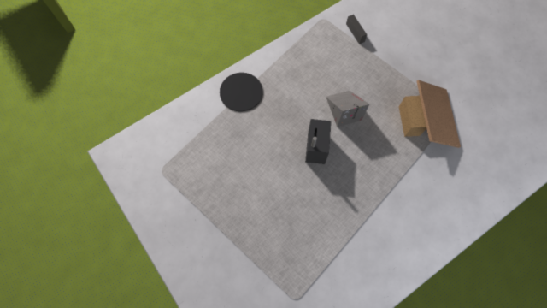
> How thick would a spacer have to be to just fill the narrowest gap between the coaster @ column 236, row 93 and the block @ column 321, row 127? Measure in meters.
approximately 0.126 m
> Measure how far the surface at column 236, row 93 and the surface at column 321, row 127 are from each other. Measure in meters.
approximately 0.216 m
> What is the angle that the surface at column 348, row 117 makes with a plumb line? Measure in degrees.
approximately 0 deg
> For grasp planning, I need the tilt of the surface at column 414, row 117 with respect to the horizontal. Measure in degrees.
approximately 1 deg
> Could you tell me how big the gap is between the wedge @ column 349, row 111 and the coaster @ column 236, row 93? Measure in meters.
approximately 0.138 m
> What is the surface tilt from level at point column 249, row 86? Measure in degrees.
approximately 0 deg
